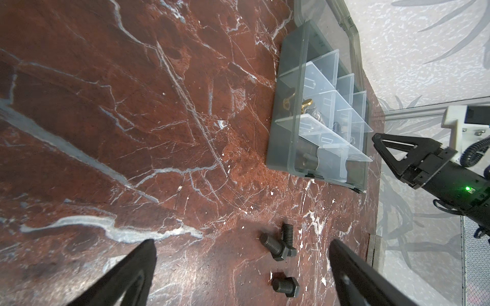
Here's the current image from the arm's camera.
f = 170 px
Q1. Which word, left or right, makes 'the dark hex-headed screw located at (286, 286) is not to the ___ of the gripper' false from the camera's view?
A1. right

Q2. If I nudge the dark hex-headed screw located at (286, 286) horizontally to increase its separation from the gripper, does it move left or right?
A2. right

